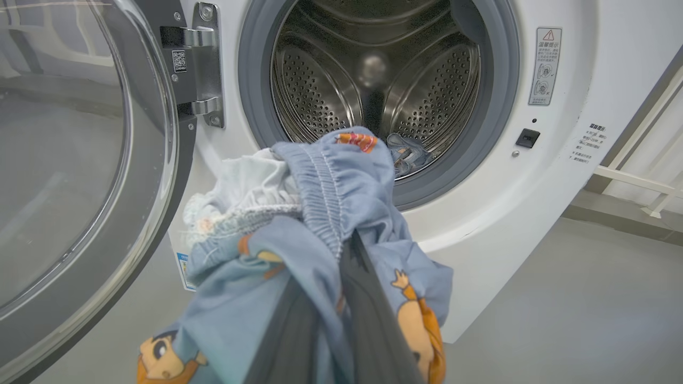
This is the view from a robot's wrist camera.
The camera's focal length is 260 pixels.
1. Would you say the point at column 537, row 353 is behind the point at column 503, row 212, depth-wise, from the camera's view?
yes
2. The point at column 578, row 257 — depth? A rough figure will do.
92 cm
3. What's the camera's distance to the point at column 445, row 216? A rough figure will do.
39 cm
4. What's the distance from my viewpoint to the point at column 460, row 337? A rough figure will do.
57 cm
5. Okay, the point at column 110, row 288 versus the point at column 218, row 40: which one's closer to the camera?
the point at column 110, row 288
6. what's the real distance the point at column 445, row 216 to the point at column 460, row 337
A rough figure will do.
36 cm
